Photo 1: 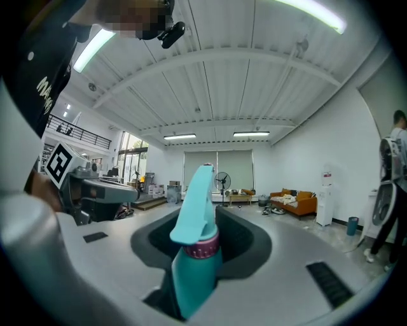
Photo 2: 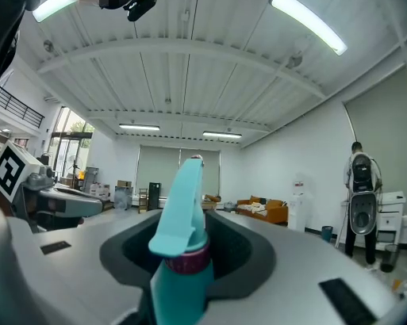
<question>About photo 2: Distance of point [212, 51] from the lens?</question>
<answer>1.11m.</answer>
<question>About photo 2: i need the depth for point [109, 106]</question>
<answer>2.33m.</answer>
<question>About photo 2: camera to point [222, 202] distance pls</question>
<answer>4.74m.</answer>
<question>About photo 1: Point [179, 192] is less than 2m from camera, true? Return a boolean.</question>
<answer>False</answer>
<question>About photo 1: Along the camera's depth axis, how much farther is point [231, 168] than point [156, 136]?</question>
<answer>0.62m.</answer>
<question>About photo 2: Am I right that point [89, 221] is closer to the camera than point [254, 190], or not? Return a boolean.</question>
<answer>True</answer>
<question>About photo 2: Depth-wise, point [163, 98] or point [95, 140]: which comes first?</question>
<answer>Point [163, 98].</answer>
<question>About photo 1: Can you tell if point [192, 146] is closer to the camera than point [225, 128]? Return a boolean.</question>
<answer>False</answer>
